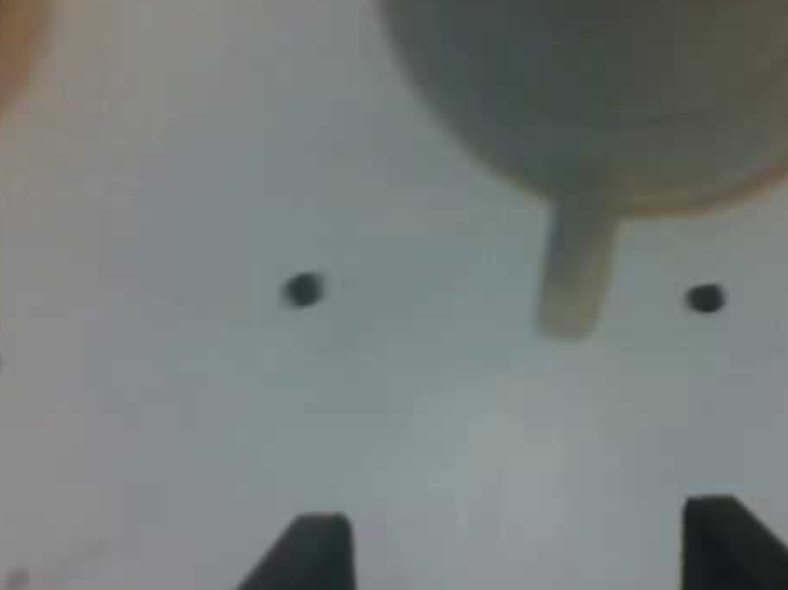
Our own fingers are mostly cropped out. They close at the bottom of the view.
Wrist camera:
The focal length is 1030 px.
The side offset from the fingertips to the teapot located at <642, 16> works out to 32 mm to the right.
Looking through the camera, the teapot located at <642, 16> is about 212 mm away.
